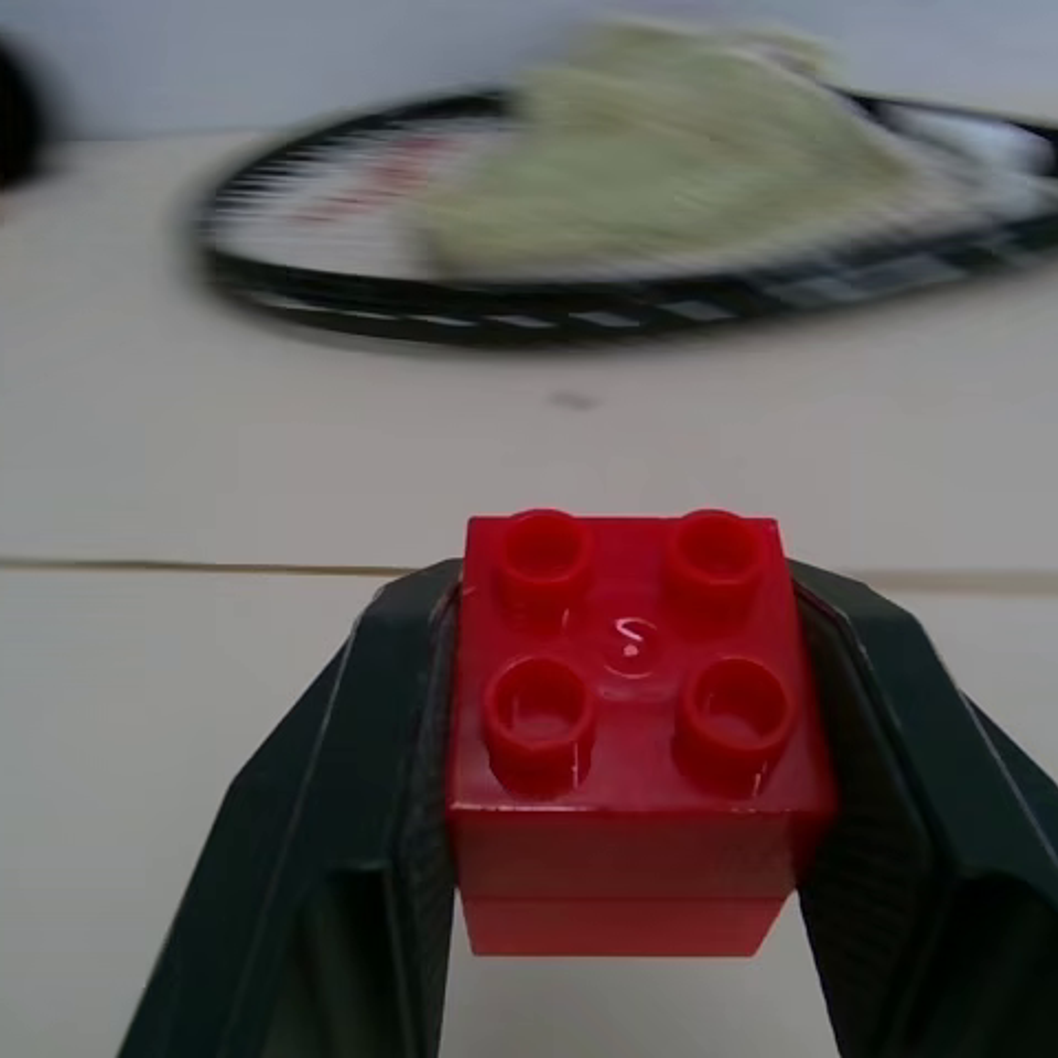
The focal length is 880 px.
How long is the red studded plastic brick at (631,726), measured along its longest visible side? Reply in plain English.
Probably 1.7in.

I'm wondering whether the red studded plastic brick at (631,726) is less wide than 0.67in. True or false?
False

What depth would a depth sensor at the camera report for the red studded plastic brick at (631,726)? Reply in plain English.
About 2.8in.

